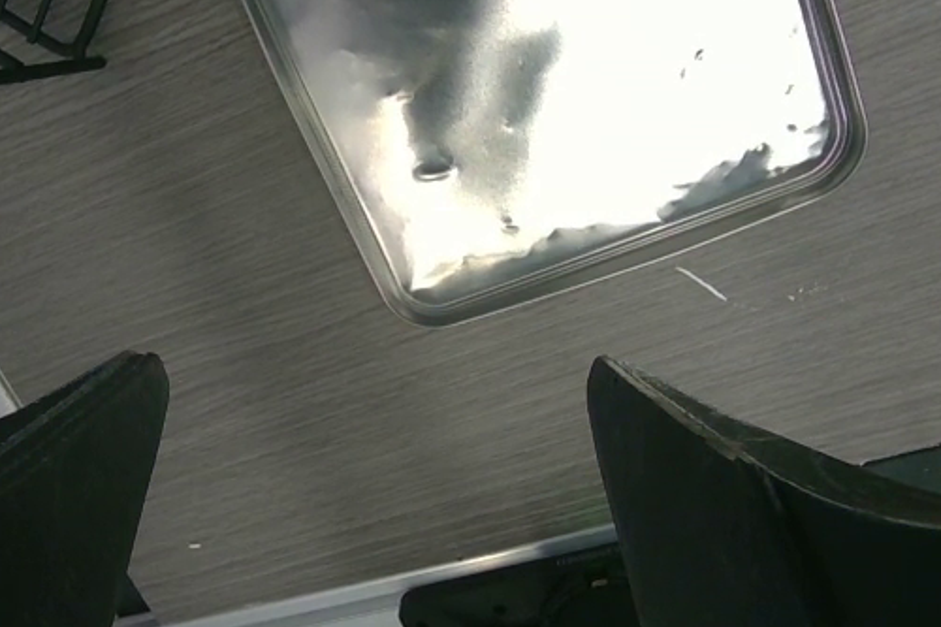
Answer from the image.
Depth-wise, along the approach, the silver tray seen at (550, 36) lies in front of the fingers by 15.4 centimeters.
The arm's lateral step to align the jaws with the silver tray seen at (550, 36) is 6.2 centimeters right.
